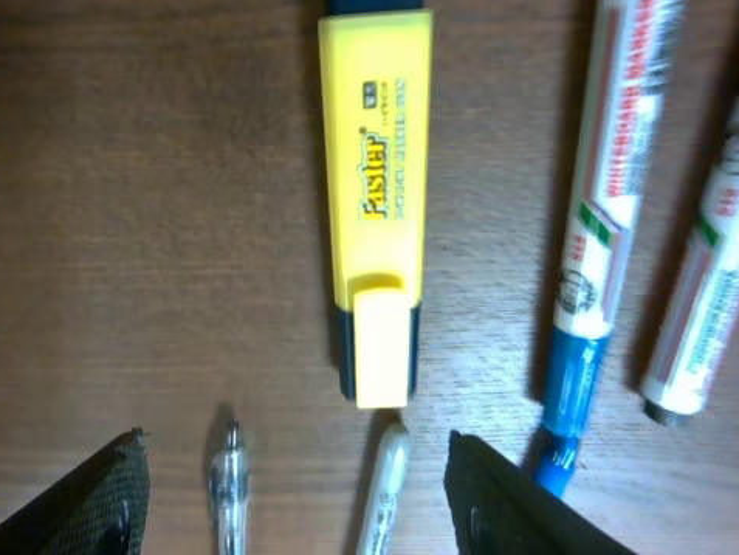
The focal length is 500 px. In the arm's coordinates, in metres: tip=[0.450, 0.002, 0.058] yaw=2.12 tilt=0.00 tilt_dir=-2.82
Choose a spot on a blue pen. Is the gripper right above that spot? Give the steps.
Blue pen: at (637, 22)
Going straight down, the gripper lands at: (301, 294)
Error right in the image ~ 0.075 m
Error up in the image ~ 0.076 m
Image right, in the arm's axes = (cos(yaw), sin(yaw)) = (cos(2.12), sin(2.12)) = (-0.522, 0.853)
Image up, in the arm's axes = (-sin(yaw), cos(yaw)) = (-0.853, -0.522)
Move = error right * image right + error up * image up = 0.075 * (-0.522, 0.853) + 0.076 * (-0.853, -0.522) = (-0.104, 0.024) m
Goal = tip + move = (0.450, 0.002) + (-0.104, 0.024) = (0.346, 0.026) m
Length of the move = sqrt((-0.104)**2 + 0.024**2) = 0.107 m
Lined up (within 0.02 m)? 0.107 >= 0.02, so no
